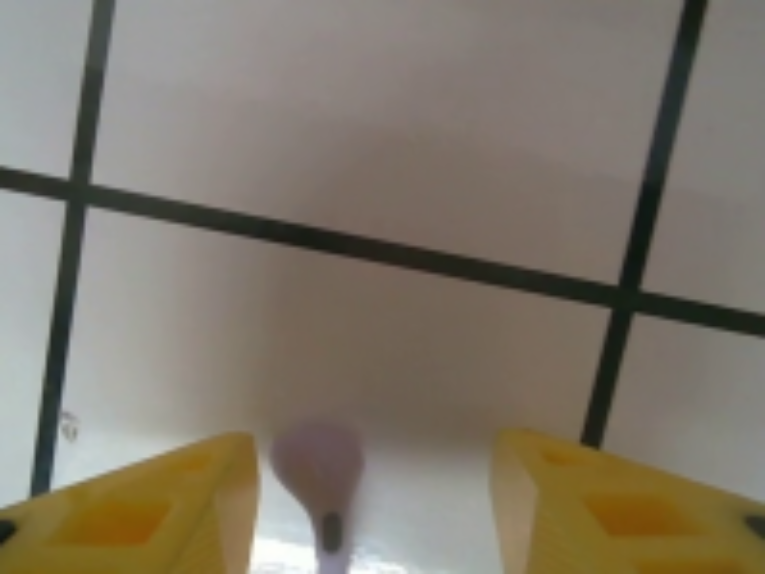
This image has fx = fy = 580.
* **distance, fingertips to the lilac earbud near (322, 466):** 2 centimeters
